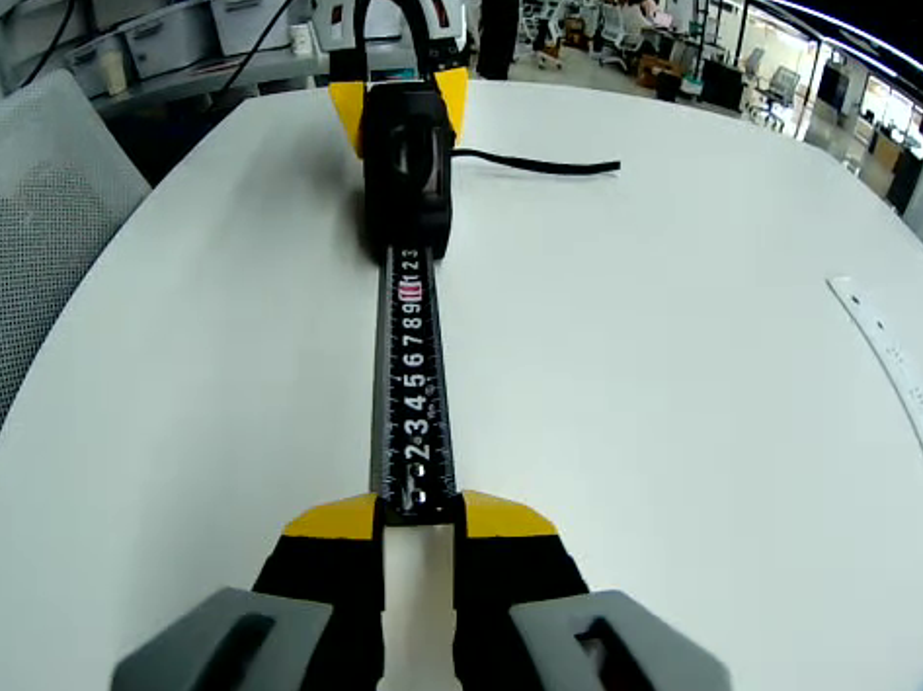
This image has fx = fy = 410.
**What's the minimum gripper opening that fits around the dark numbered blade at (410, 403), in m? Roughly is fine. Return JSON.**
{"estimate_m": 0.03}

